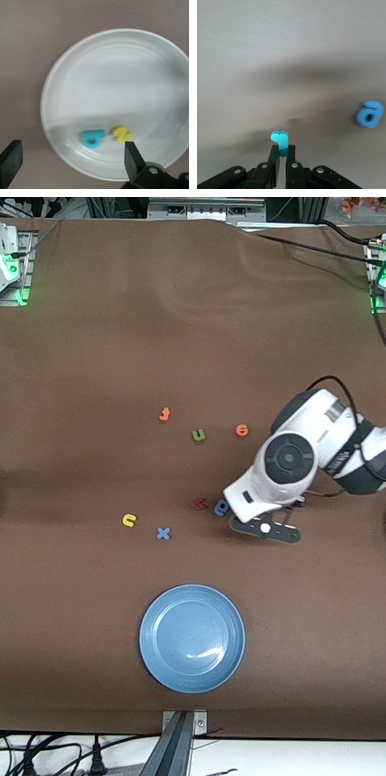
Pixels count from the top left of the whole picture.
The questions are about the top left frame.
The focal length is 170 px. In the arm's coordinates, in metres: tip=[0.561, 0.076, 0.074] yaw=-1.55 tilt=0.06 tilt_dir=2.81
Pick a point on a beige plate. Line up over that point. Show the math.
Beige plate: pixel (120, 76)
Spot straight below the gripper: (79, 116)
Gap right in the picture: about 0.055 m
Gap up in the picture: about 0.054 m
Picture right, in the arm's axes = (cos(yaw), sin(yaw)) = (cos(-1.55), sin(-1.55)) = (0.021, -1.000)
Picture up, in the arm's axes = (-sin(yaw), cos(yaw)) = (1.000, 0.021)
Move = gap right * picture right + gap up * picture up = 0.055 * (0.021, -1.000) + 0.054 * (1.000, 0.021) = (0.055, -0.054) m
New position = tip + move = (0.561, 0.076) + (0.055, -0.054) = (0.616, 0.022) m
Length of the move = sqrt(0.055^2 + (-0.054)^2) = 0.077 m
Already lined up (within 0.02 m)? 0.077 >= 0.02, so no
